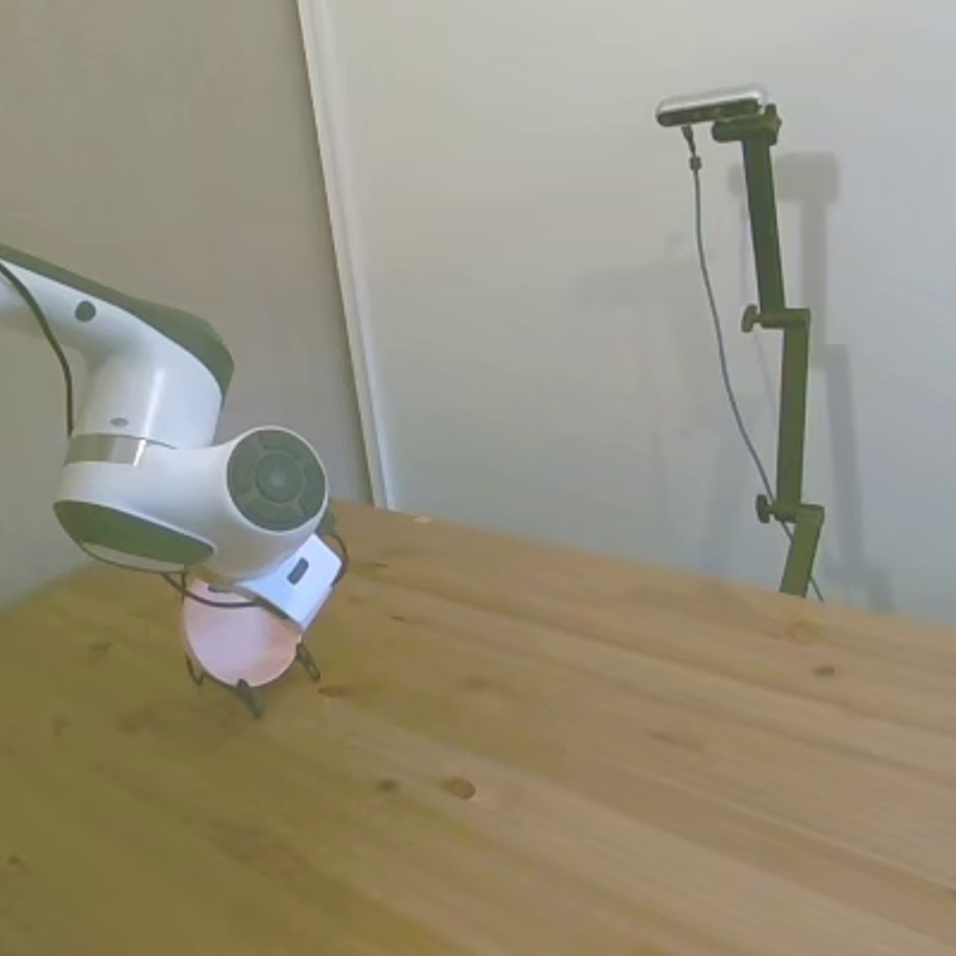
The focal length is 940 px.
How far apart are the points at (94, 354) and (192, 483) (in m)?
0.127
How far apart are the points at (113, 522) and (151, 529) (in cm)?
2.4
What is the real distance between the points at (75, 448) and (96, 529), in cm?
6.0
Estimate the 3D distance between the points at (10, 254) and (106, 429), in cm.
12.8
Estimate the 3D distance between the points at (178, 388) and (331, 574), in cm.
21.1
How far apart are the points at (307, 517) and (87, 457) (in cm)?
15.0
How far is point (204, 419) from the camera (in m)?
0.654
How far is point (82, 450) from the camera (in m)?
0.620
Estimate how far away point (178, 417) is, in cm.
63.6
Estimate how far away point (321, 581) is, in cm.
74.9
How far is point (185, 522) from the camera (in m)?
0.612
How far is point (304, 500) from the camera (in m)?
0.614
